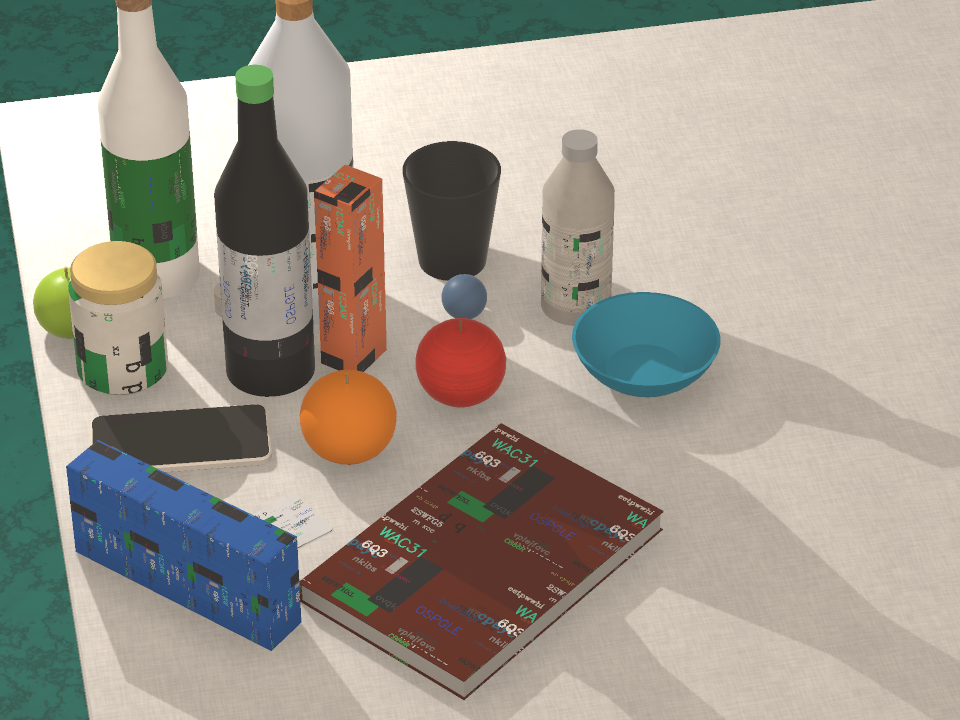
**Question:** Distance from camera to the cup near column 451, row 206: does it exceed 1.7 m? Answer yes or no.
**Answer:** yes

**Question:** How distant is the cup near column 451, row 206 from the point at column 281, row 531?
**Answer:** approximately 0.43 m

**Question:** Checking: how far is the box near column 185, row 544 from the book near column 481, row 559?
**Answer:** approximately 0.23 m

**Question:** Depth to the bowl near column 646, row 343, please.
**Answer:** approximately 2.70 m

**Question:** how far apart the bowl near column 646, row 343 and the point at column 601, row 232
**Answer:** approximately 0.11 m

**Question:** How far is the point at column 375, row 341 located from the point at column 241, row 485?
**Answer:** approximately 0.19 m

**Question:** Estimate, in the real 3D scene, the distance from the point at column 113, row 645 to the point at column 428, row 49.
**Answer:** approximately 1.99 m

